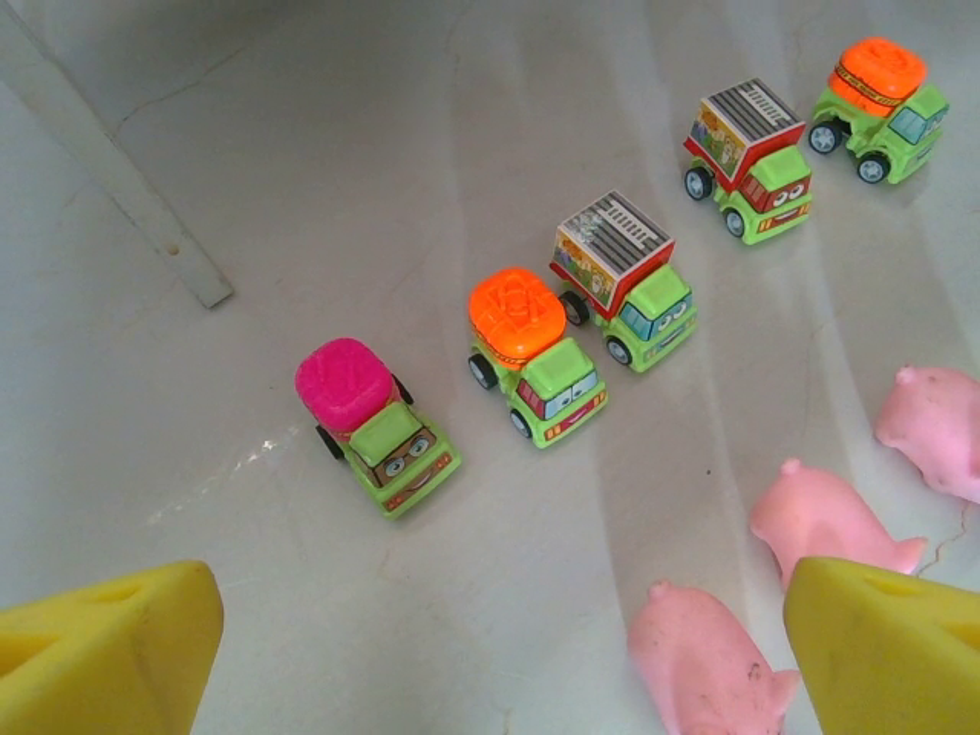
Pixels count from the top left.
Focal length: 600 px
Operator: How far does the hand need to go straight ahead to be even with the white shelf leg?
Robot: About 0.089 metres.
Operator: Should the TCP slide left or right to align with the orange-topped truck seen at <548, 382>?
Robot: Right.
Operator: Where do I need to move, side to side and up and down, to be pointing at the white shelf leg?
Robot: 0.111 metres to the left, 0.073 metres up.
